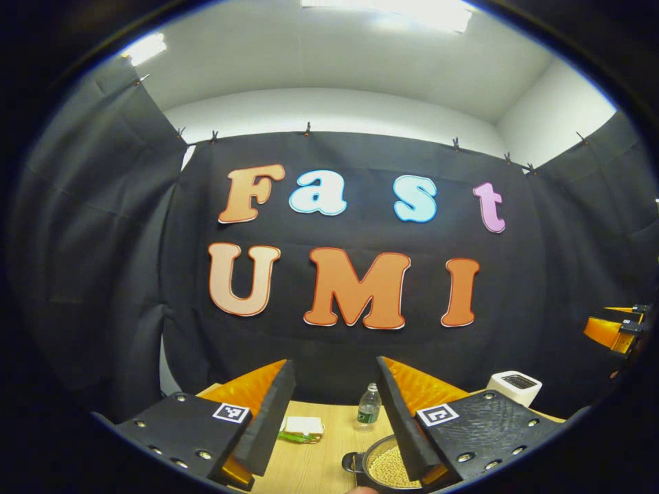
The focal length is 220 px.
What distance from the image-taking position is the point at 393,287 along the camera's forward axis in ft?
2.26

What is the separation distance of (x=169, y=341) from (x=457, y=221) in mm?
1283

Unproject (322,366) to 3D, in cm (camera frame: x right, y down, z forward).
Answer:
(-2.5, 46.6, 64.2)

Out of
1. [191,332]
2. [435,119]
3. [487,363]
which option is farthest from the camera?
[435,119]

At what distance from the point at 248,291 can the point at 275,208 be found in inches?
14.55

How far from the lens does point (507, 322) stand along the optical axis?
0.59 metres

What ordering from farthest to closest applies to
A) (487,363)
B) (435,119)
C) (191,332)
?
1. (435,119)
2. (191,332)
3. (487,363)

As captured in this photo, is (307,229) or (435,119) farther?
(435,119)

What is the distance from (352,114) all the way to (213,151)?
1064 mm

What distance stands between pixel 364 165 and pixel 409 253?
0.47 meters

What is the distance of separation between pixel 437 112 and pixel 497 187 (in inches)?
44.53

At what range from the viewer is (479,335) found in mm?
602

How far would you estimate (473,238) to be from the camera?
0.71m

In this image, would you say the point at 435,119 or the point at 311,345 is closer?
the point at 311,345

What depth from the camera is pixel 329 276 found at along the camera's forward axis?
28.12 inches

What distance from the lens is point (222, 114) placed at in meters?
1.49

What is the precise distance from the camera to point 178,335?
663mm

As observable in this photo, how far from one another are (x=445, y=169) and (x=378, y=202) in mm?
392

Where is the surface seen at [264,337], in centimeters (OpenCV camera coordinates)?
(-23.1, 36.3, 68.1)

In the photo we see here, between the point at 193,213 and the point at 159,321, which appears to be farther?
the point at 193,213

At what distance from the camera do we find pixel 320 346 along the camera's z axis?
26.03 inches

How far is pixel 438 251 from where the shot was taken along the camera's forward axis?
707 mm

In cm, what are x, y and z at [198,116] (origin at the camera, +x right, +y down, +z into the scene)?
(-132.1, -148.7, 149.2)
